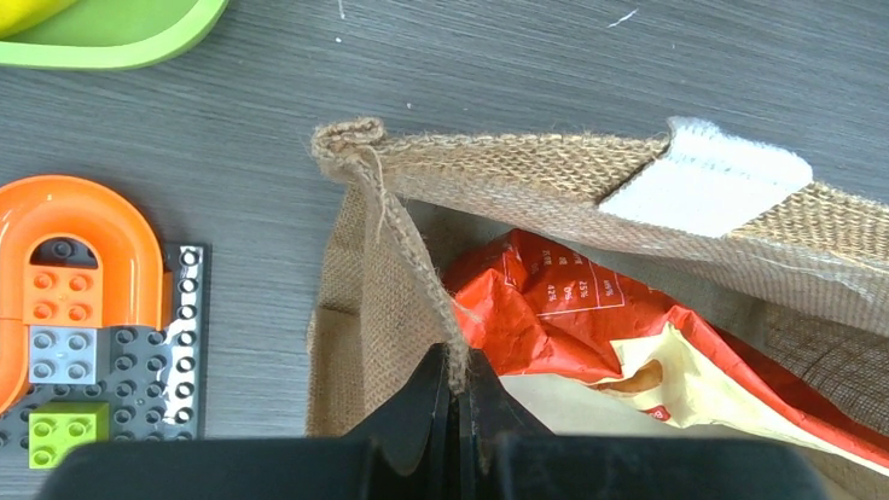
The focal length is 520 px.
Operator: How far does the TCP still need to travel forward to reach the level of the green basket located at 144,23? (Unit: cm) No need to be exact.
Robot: roughly 22 cm
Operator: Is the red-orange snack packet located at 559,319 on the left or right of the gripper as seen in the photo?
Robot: right
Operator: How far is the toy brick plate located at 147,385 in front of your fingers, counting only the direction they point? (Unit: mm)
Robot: roughly 73 mm
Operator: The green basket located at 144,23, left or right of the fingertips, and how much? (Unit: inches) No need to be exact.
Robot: 7 in to the left
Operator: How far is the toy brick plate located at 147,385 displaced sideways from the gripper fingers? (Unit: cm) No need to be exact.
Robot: 18 cm to the left
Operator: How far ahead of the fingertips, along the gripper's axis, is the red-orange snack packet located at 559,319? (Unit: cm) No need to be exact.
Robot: roughly 4 cm
